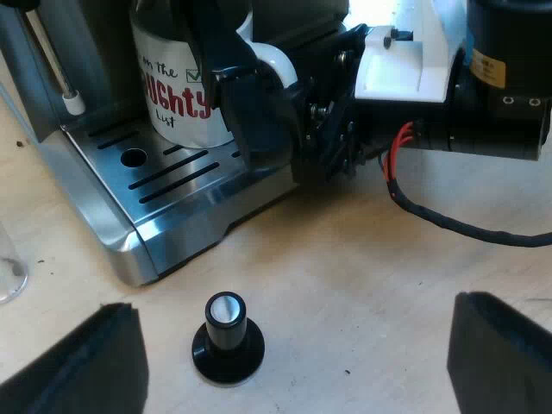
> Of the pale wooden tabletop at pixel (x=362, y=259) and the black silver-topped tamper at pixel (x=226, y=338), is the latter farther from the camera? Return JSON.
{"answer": false}
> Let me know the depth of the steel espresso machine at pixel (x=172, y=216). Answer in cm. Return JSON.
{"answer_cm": 36}
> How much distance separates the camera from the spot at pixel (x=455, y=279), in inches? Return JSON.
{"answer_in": 16}
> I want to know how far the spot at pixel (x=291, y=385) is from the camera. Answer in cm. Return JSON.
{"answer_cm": 35}
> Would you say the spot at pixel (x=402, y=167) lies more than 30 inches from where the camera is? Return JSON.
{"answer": false}
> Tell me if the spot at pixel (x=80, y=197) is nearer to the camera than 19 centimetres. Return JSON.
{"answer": false}
